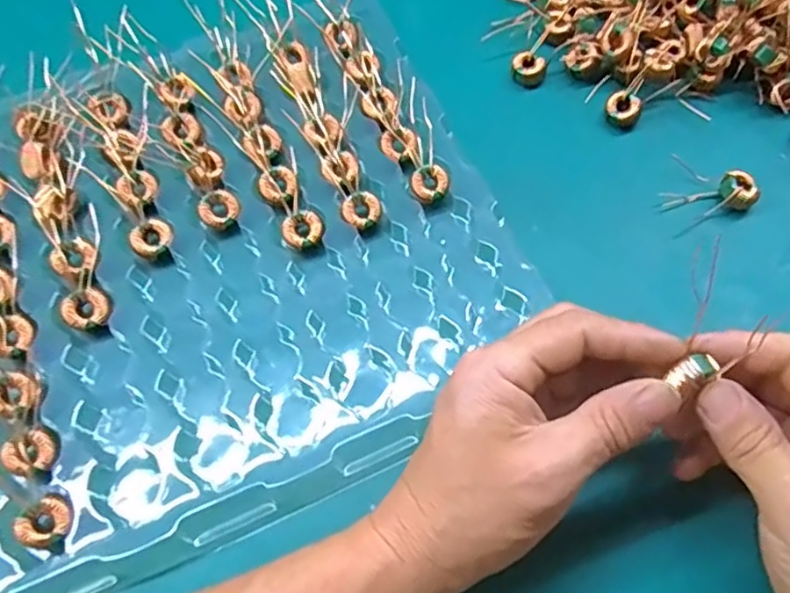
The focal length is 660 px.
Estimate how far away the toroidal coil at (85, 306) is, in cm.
32.7
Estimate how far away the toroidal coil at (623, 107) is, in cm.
41.2
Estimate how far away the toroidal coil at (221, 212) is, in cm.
35.7
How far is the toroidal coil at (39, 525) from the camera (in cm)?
28.2
